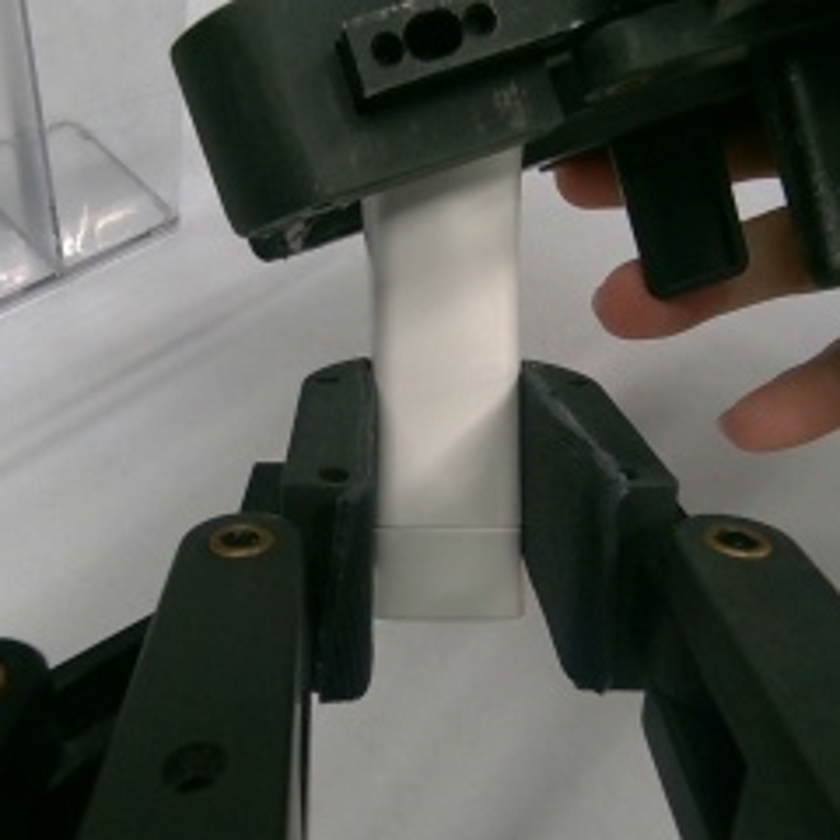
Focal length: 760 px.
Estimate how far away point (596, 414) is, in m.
0.094
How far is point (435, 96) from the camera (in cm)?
9.8
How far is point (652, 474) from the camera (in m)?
0.081
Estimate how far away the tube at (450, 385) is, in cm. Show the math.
True size: about 1.9 cm
Endpoints: (379, 385), (516, 385)
Size in pixels = 516 - 379 = 137 px
Distance from the camera = focal length * true size / size in pixels = 760 * 1.9 / 137 = 10.5 cm
